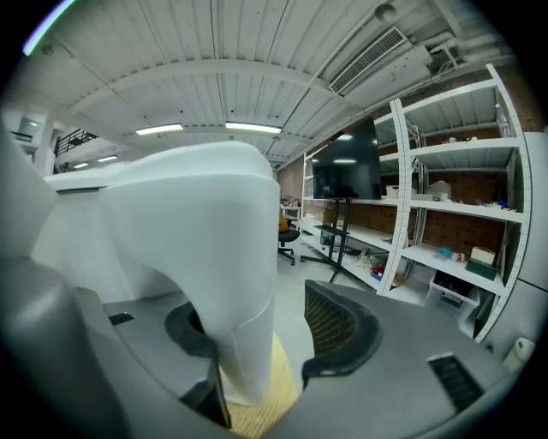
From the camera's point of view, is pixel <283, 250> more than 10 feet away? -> no
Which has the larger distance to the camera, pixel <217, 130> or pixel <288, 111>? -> pixel <217, 130>
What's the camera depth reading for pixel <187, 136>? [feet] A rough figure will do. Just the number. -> 11
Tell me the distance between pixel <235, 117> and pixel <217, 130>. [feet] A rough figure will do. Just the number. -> 2
